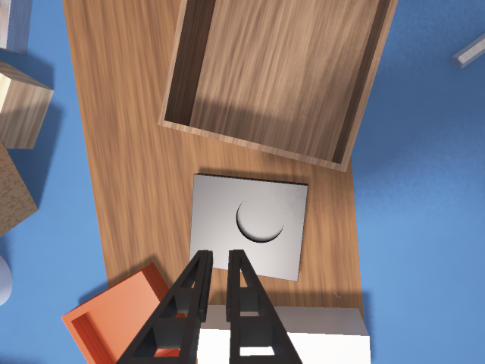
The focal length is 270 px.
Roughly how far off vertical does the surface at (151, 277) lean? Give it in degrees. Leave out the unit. 0
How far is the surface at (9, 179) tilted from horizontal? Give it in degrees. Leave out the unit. 90
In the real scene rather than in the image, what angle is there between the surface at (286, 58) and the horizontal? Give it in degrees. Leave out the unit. 0
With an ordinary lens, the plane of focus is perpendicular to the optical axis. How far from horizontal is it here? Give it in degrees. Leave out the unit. 13
